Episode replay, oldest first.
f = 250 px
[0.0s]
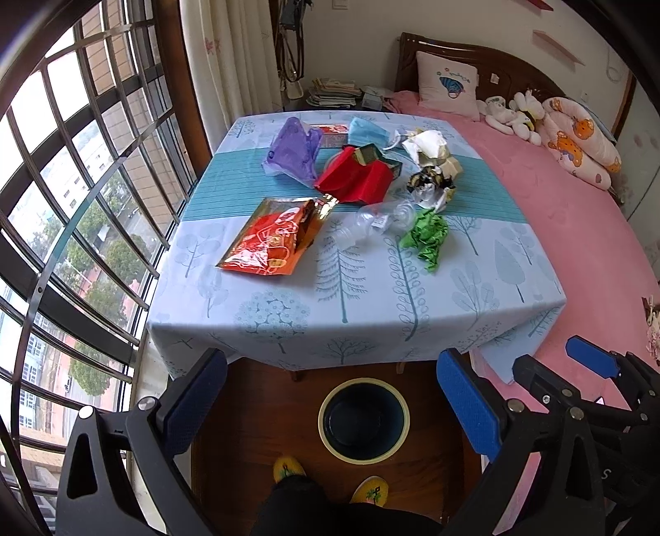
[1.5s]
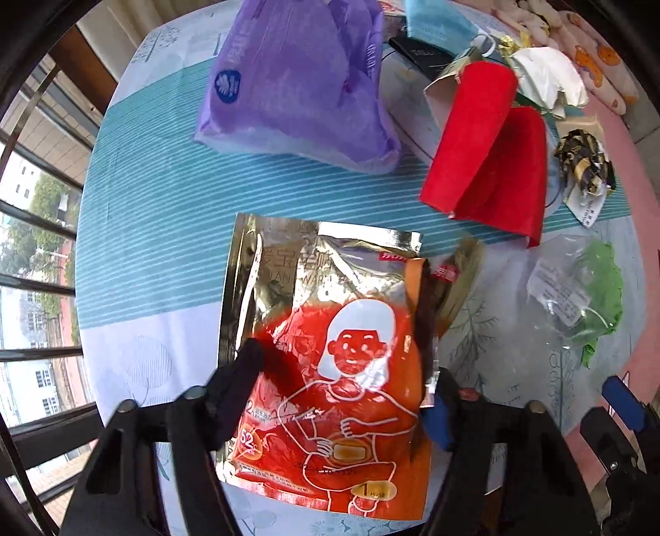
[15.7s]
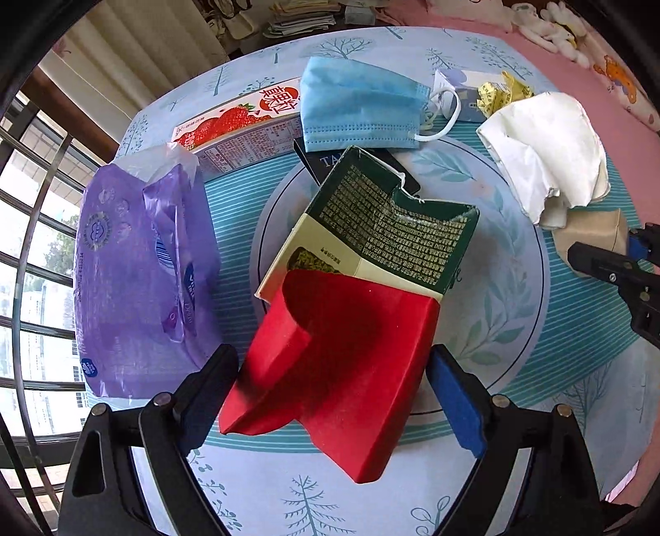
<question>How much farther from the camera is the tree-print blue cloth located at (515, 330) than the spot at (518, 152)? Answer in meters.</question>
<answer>about 0.028 m</answer>
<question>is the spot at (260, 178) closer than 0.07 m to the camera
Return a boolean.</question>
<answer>false</answer>
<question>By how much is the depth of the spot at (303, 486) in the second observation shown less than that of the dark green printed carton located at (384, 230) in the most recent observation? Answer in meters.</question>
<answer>0.042 m</answer>
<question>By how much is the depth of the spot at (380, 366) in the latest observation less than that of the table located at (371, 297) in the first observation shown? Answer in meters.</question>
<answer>0.207 m</answer>
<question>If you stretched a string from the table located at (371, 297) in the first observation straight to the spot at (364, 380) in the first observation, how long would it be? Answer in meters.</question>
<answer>about 0.424 m</answer>
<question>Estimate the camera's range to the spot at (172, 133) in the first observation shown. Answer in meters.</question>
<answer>about 0.680 m</answer>
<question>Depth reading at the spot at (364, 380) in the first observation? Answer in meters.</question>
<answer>about 0.641 m</answer>
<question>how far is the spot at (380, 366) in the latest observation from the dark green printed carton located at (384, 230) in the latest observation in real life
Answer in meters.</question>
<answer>about 0.064 m</answer>
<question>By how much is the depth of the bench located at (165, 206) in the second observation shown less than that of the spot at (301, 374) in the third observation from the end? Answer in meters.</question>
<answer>0.764 m</answer>
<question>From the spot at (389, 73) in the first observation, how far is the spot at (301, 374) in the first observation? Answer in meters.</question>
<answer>about 1.714 m</answer>
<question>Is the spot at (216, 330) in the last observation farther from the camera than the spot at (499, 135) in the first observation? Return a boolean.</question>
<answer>false</answer>
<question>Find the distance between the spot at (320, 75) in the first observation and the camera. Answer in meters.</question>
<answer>about 1.160 m</answer>
